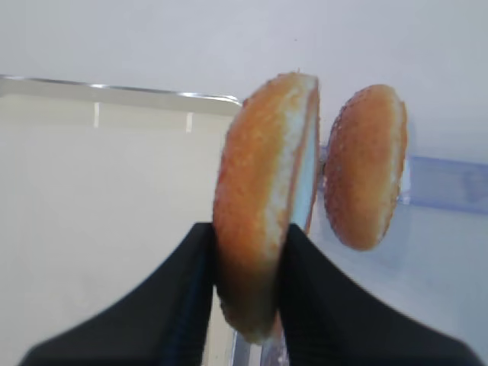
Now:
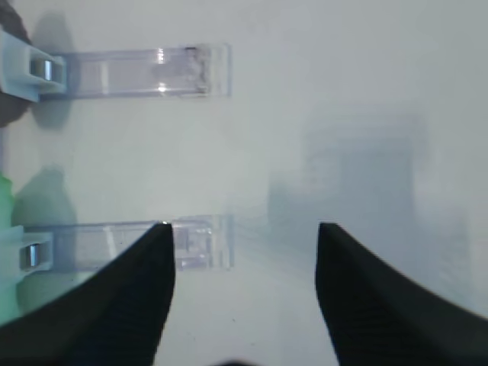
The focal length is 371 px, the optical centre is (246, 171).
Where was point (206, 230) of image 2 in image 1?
out of view
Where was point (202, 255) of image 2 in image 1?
out of view
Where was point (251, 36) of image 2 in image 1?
out of view
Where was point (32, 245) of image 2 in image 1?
out of view
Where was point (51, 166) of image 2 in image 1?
out of view
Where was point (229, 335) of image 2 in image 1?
out of view
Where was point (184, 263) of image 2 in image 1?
out of view
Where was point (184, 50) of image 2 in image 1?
out of view
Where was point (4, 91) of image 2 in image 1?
out of view
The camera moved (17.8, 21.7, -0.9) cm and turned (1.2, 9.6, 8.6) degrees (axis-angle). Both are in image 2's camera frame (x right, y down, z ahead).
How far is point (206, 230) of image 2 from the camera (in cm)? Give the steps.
Same point in image 1: out of view, so can't triangulate
Depth: about 26.8 cm
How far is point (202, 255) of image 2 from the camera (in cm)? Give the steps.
Same point in image 1: out of view, so can't triangulate
Depth: about 26.8 cm
